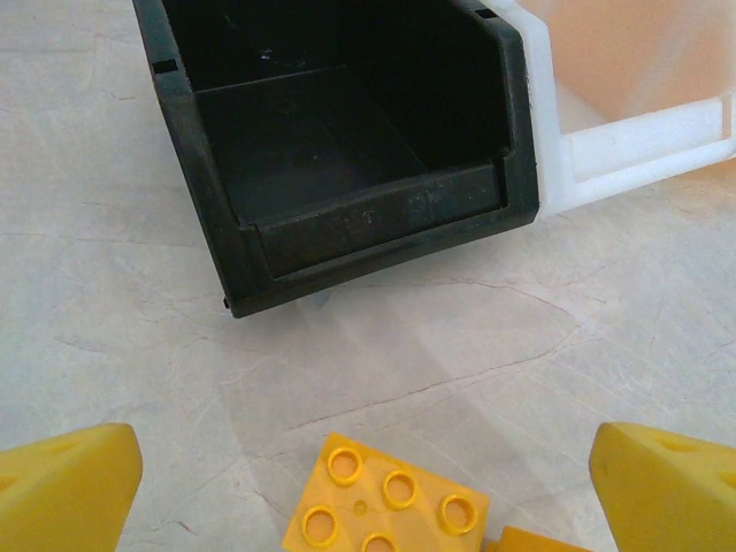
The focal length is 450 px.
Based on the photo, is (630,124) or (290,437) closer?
(290,437)

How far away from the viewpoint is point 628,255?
0.663 ft

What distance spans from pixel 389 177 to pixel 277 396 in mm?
121

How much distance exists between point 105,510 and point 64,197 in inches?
6.83

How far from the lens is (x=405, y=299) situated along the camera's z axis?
0.182 m

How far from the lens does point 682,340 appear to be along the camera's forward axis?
0.579 feet

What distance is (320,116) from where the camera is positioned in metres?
0.250

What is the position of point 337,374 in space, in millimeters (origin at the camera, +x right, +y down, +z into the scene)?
(-8, 34, 161)

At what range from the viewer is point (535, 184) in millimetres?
169

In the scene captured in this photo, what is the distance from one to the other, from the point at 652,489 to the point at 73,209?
0.230 metres

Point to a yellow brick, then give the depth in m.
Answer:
(386,506), 0.117 m

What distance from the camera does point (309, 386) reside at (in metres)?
0.158

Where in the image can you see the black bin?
(380, 220)

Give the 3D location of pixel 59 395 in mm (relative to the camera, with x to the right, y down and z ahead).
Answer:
(-102, 40, 151)

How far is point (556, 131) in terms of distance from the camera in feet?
0.548

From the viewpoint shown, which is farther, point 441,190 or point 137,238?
point 137,238

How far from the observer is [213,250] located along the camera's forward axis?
5.18 inches

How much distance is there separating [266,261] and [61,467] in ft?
0.254
